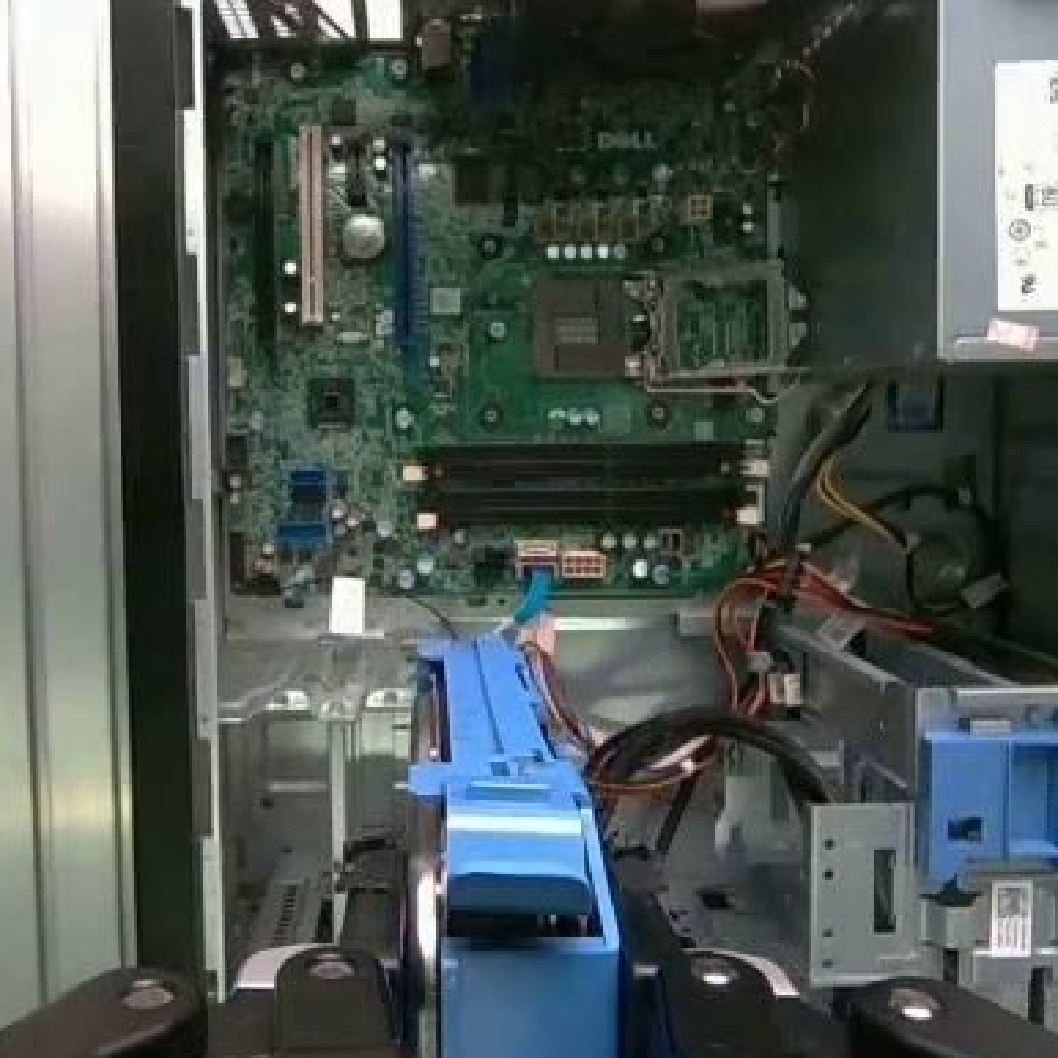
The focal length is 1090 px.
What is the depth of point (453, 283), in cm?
48.5
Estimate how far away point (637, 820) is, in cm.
50.7
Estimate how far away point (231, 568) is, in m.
0.49
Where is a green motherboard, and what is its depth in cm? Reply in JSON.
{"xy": [505, 300], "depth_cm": 48.5}
